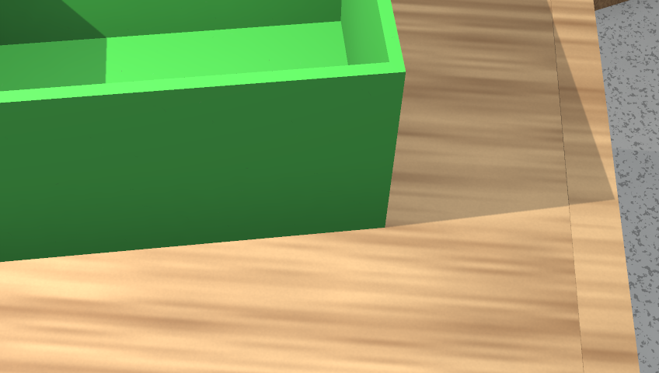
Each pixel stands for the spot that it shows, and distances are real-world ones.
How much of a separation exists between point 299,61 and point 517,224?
0.307 feet

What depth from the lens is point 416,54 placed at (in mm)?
316

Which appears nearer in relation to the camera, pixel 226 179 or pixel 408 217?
pixel 226 179

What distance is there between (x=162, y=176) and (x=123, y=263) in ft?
0.136

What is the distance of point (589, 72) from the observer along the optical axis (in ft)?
1.024

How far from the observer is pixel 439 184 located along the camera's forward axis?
28.6 cm

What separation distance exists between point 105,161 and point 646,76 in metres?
1.518

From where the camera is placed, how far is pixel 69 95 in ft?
0.689

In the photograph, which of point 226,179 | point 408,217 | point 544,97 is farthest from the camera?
point 544,97

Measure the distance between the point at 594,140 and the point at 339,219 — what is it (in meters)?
0.092

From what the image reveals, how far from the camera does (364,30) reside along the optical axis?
10.14 inches

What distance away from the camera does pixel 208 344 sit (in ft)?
0.834

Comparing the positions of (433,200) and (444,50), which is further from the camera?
(444,50)

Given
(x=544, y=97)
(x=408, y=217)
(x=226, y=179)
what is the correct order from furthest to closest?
(x=544, y=97)
(x=408, y=217)
(x=226, y=179)

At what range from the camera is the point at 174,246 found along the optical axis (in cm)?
27.1

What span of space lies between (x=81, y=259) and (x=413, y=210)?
102 millimetres

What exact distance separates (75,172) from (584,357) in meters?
0.149

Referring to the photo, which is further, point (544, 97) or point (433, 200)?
point (544, 97)

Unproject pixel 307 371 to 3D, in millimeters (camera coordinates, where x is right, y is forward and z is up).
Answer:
(-6, 250, -51)

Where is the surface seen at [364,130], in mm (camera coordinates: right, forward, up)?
(9, 234, 14)

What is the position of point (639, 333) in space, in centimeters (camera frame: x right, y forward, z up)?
(45.8, 132.6, -21.7)

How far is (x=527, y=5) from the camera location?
0.331m

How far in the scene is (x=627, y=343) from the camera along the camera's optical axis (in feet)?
0.840
